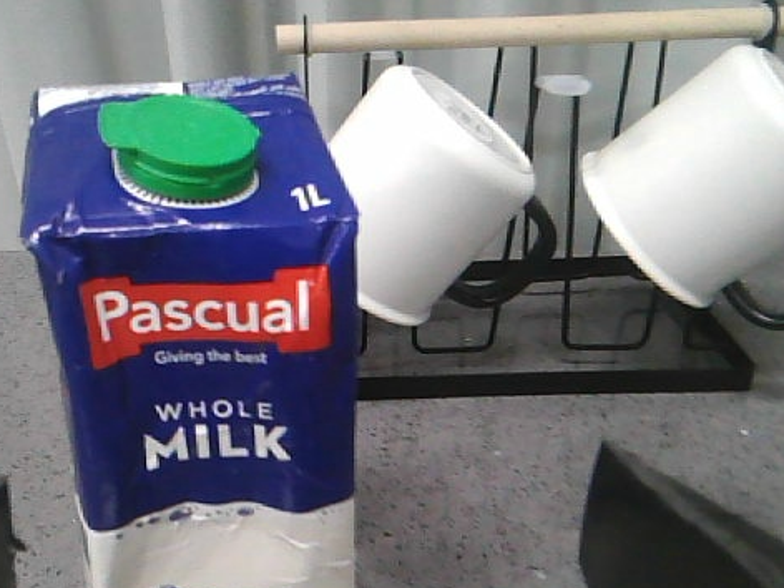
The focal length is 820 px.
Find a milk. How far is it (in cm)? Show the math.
Position in the image: (205, 316)
Opposite edges: (71, 429), (353, 418)
Apparent span = √((353 - 71)² + (429 - 418)²) = 282 px
Real span ≈ 6.7 cm
Distance from the camera = focal length · real span / apparent span = 820 · 6.7 / 282 = 19.5 cm
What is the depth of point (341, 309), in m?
0.185
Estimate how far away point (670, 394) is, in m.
0.438
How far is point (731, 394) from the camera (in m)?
0.436
